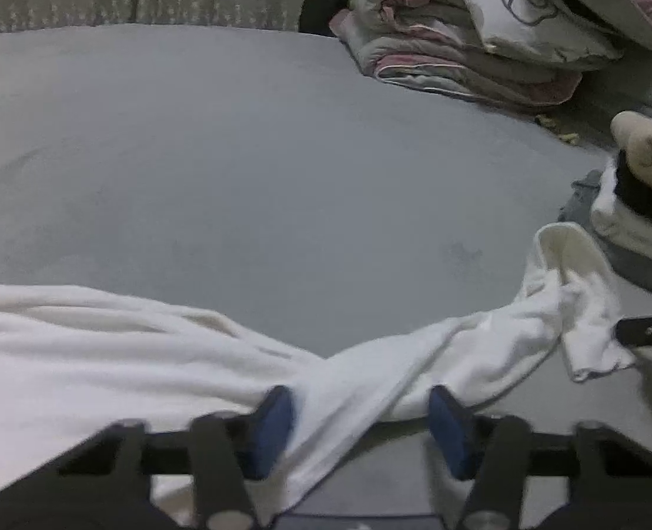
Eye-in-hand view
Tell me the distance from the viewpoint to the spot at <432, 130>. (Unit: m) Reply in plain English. From the viewpoint of this photo, the spot at <432, 130> is 0.548 meters away.
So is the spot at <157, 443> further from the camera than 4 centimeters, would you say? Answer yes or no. yes
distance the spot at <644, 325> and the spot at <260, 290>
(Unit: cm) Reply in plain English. Between the spot at <644, 325> and the spot at <260, 290>, the distance is 21.5 centimeters.
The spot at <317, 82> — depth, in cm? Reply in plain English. The spot at <317, 82> sits 65.8 centimeters from the camera.
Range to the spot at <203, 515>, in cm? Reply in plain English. The distance between the lens and the spot at <203, 515> is 6.1 centimeters.
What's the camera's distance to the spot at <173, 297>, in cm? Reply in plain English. Along the camera's viewing axis, the spot at <173, 297> is 20.6 centimeters out.
